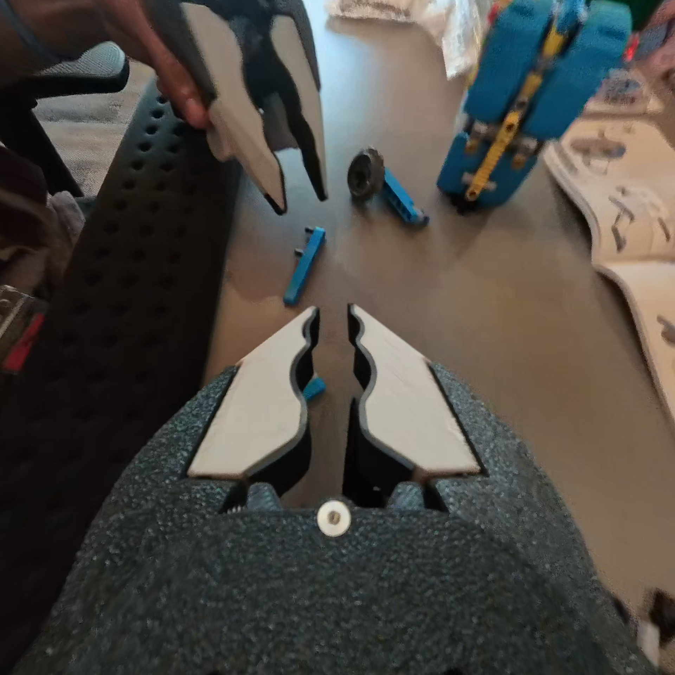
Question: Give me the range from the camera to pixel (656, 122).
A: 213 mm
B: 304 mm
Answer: B

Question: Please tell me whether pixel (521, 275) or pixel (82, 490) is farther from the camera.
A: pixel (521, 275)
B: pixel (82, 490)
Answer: A

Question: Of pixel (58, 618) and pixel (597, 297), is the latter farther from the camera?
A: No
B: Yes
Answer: B

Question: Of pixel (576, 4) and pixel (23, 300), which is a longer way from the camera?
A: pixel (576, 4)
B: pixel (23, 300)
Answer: B

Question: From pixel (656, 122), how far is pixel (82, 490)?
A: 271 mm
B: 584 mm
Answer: B

